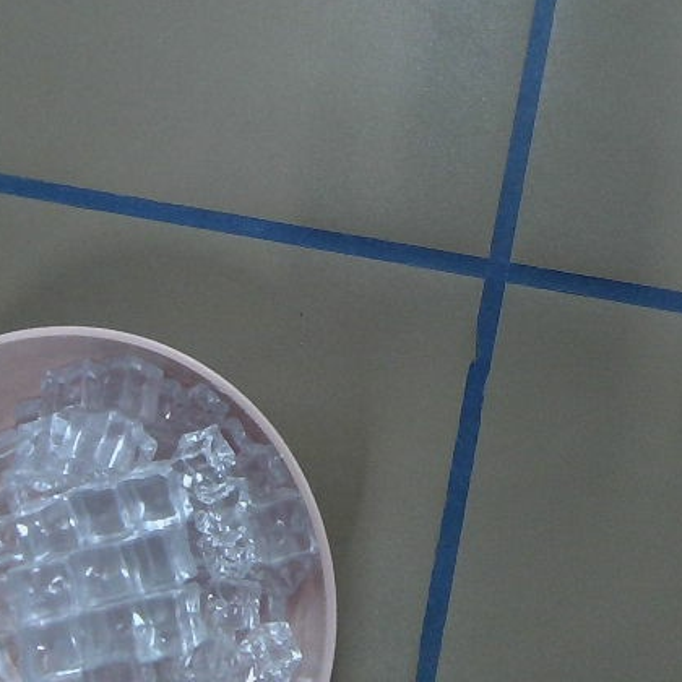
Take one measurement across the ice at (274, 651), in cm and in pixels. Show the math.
Physical size ≈ 2.3 cm
Endpoints: (242, 651), (299, 651)
Size in pixels = 299 − 242 = 57 px
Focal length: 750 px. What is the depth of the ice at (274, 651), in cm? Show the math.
Depth = focal length × physical size / size in pixels = 750 × 2.3 / 57 = 30.3 cm
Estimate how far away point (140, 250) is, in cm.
37.7
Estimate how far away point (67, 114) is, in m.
0.39
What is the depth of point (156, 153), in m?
0.38
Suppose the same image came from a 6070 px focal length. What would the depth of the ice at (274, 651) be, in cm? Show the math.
Depth = focal length × physical size / size in pixels = 6070 × 2.3 / 57 = 244.9 cm
